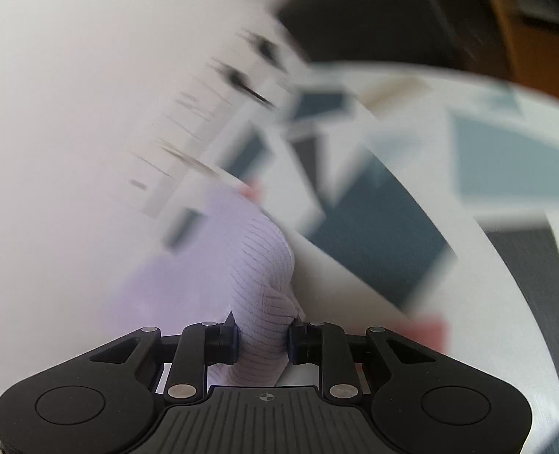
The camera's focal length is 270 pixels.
Input: please estimate depth for the point at 445,418
1. 2.4 cm 2. 4.0 cm 3. 6.8 cm 4. 1.4 cm
Output: 2.
Input: depth from camera for the point at 476,227
1. 9.7 cm 2. 15.9 cm 3. 26.1 cm
Output: 2.
Input: Say the depth of the point at 148,312.
1. 33.5 cm 2. 19.2 cm
Output: 1.
Input: What is the distance between the camera and the point at 36,207?
1. 23.9 cm 2. 85.5 cm 3. 36.5 cm 4. 55.9 cm
Output: 3.
Input: For this image, determine the depth of the point at 266,188.
1. 16.2 cm 2. 35.7 cm
Output: 2.
Input: What is the depth value of the point at 368,309?
1. 7.4 cm 2. 11.8 cm 3. 18.9 cm 4. 4.7 cm
Output: 3.
Input: Say the depth of the point at 40,229.
1. 8.0 cm 2. 83.8 cm 3. 17.4 cm 4. 38.2 cm
Output: 4.
Input: What is the direct line distance between the point at 266,188 and the point at 476,227?
1. 25.7 cm 2. 70.3 cm 3. 116.3 cm 4. 42.5 cm
Output: 1.
